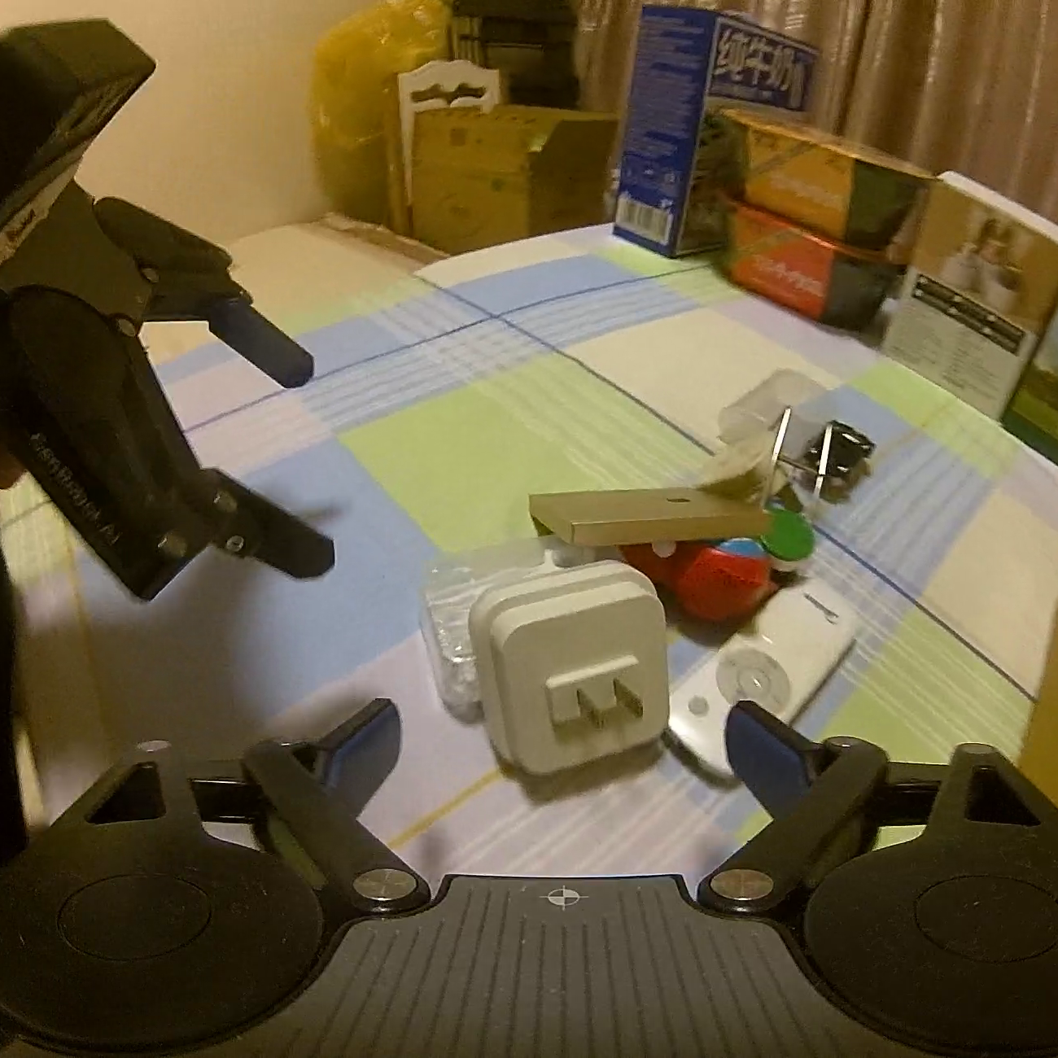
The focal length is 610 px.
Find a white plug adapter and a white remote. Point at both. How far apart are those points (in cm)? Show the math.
White plug adapter: at (570, 648), depth ~ 18.6 cm
White remote: at (783, 655), depth ~ 24.0 cm
Offset across the image ~ 9.0 cm
Depth offset = 24.0 - 18.6 = 5.4 cm
Straight-line distance = sqrt(offset across the image**2 + depth offset**2) = sqrt(9.0**2 + 5.4**2) = 10.5 cm
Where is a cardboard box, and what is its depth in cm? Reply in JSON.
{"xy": [701, 63], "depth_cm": 41.7}
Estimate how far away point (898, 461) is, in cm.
37.2
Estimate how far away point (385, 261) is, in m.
1.228
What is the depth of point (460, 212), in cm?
119.6
